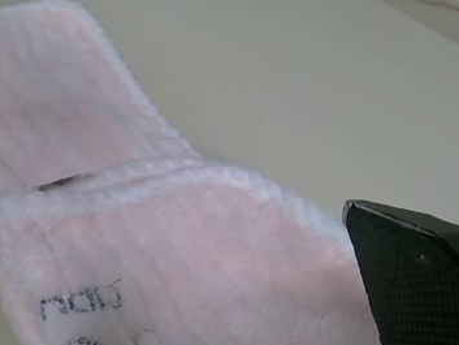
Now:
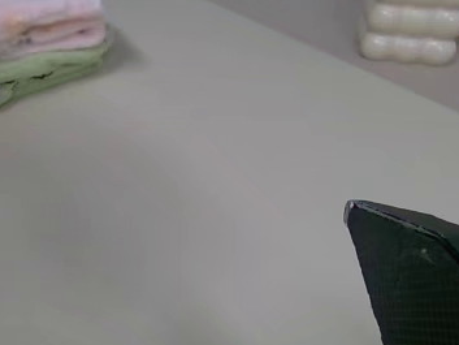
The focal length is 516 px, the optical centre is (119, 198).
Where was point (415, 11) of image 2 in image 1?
out of view
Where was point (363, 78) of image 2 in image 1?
[386, 12]
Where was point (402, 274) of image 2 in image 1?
on the gripper
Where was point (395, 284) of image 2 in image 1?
on the gripper
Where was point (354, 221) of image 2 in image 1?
on the gripper
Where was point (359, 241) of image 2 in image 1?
on the gripper
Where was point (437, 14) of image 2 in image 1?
out of view
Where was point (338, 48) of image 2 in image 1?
out of view
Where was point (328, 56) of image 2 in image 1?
out of view
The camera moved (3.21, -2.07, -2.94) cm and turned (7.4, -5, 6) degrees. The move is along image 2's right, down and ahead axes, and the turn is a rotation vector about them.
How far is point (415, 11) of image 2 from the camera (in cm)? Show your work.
In image 1: out of view, so can't triangulate
Depth ≈ 47.9 cm
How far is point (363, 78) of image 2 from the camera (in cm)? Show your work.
In image 1: (386, 12)
Lens distortion: small
Corrected for the turn = (386, 12) rotated by (-7.4, 5, -6) degrees = (415, 48)
Shift in x = 415 - 363 = 52 px
Pixels from centre = 415 - 119 = 296 px
Depth = (focal length · move right - pixels from centre · move ahead) / shift = (516 · 3.21 - 296 · (-2.94)) / 52 = (1656.36 - (-870.24)) / 52 = 2526.6 / 52 = 48.6 cm
